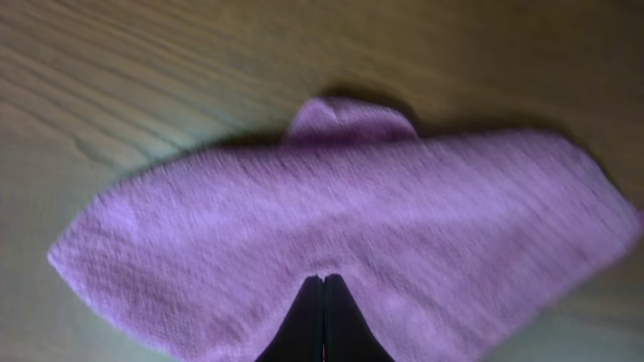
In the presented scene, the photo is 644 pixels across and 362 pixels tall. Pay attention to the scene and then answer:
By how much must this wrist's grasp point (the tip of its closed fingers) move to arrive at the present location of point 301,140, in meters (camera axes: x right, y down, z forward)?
(-0.011, -0.059, 0.109)

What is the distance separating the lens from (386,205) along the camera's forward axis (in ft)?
0.70

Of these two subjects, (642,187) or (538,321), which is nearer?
(642,187)

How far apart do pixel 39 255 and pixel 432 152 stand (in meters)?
0.29

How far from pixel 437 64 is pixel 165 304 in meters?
0.25

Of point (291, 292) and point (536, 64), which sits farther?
point (291, 292)

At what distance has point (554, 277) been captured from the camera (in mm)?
222

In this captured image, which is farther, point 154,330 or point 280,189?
point 154,330

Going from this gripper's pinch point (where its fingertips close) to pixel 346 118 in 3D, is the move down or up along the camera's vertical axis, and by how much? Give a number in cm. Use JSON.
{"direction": "up", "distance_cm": 7.2}

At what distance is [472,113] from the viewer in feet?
0.65

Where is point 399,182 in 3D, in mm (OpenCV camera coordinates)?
(51, 2, 206)

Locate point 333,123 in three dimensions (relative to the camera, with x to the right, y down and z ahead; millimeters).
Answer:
(9, -35, 200)

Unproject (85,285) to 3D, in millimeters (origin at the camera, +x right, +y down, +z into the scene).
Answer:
(-171, 77, 236)

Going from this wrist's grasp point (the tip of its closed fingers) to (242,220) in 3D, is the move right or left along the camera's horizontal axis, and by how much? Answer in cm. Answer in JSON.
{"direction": "left", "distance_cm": 5.2}

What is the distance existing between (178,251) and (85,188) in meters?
0.08

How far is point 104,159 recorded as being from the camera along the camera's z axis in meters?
0.22

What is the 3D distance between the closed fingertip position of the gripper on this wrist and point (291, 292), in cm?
15.1

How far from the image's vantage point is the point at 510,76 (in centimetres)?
19.1

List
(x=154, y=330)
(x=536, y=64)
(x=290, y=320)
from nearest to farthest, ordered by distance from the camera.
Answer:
1. (x=290, y=320)
2. (x=536, y=64)
3. (x=154, y=330)

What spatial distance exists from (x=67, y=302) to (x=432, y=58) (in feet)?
1.05

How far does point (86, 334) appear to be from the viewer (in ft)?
0.86

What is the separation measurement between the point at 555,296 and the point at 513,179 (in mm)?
97

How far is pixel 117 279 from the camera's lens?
0.24 metres

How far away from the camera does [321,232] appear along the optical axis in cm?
22.3

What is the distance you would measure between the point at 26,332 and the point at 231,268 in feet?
0.62

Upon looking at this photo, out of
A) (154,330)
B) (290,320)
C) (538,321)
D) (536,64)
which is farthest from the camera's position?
(154,330)

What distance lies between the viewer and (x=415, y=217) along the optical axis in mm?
215
